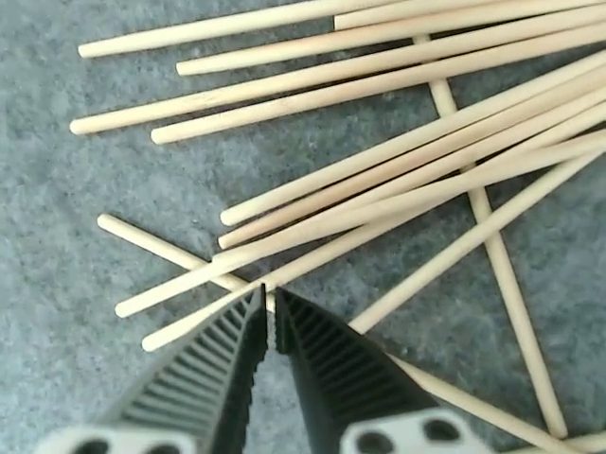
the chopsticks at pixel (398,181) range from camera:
0.145m
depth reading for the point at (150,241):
0.159m
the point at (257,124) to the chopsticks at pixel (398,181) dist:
0.054m
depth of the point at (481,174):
0.139m
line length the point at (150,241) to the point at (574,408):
0.165m
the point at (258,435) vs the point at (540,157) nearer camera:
the point at (540,157)
